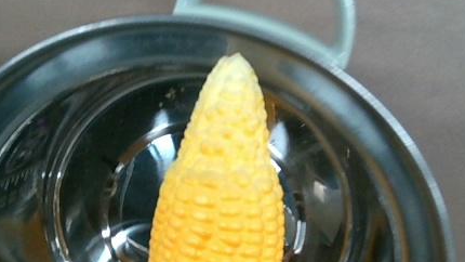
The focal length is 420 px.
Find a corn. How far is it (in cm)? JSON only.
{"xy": [218, 224], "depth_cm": 12.1}
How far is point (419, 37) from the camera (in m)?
0.275
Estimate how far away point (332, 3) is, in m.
0.272
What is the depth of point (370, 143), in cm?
16.7
